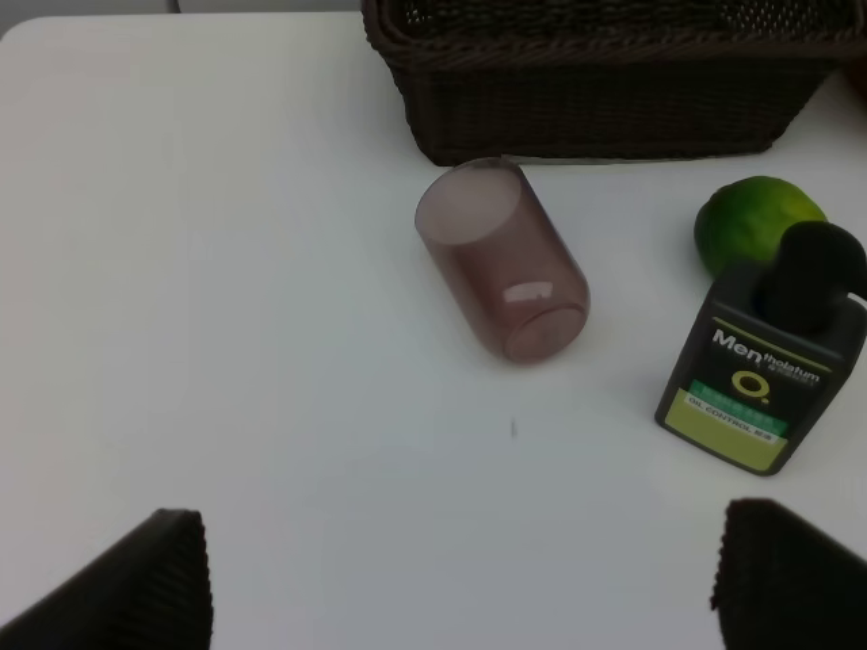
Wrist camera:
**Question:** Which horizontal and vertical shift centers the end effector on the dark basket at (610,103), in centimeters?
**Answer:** Right 9.9 centimeters, then up 0.8 centimeters

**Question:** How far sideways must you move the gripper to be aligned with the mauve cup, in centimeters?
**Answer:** Right 2.9 centimeters

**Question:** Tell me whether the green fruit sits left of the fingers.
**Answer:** No

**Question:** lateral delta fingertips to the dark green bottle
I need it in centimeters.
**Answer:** Right 13.4 centimeters

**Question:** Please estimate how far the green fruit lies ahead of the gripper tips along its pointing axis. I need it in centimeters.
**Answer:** Roughly 32.6 centimeters

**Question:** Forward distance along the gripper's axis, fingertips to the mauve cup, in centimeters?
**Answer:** Roughly 28.5 centimeters

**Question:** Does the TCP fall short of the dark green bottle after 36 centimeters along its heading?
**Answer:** No

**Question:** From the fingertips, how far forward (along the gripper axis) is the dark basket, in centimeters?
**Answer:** Roughly 39.8 centimeters

